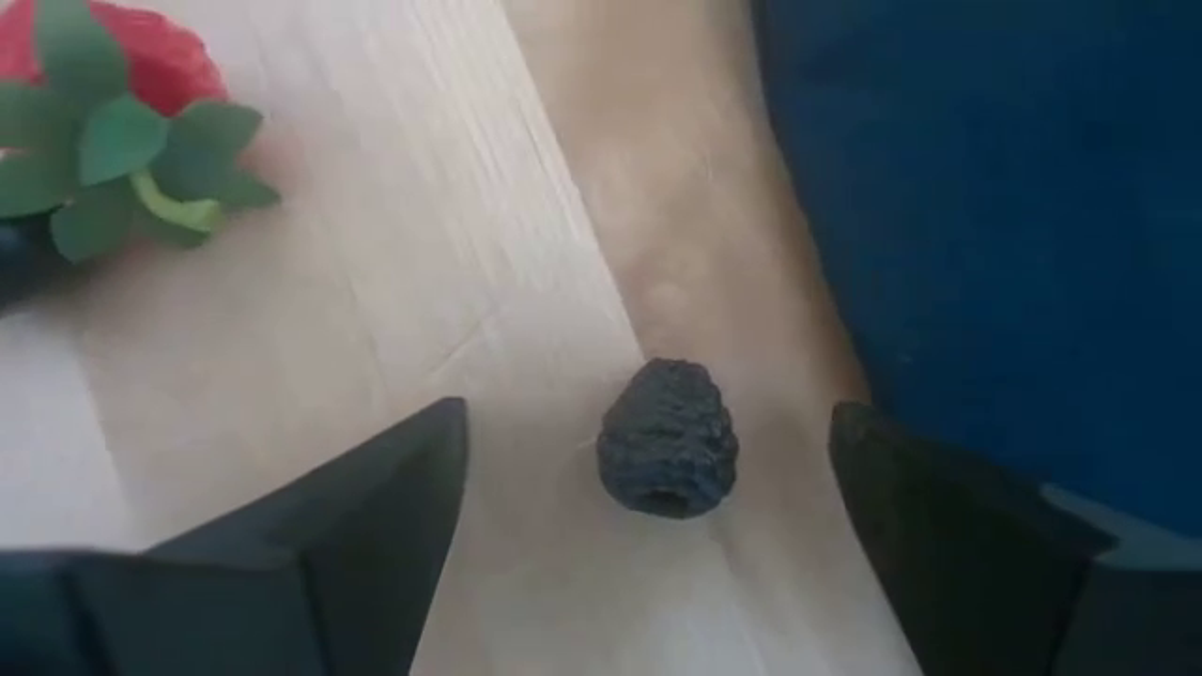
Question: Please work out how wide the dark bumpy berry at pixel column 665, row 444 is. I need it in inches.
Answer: 0.8 in

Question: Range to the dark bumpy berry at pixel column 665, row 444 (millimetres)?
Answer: 92 mm

